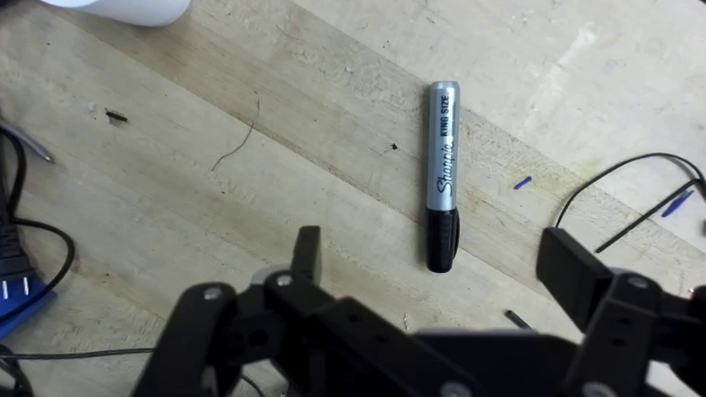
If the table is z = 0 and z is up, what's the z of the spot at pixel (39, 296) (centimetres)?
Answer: Relative to the table, the height of the spot at pixel (39, 296) is 2 cm.
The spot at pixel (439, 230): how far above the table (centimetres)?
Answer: Relative to the table, the height of the spot at pixel (439, 230) is 2 cm.
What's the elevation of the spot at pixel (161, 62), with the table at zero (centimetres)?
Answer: The spot at pixel (161, 62) is 0 cm above the table.
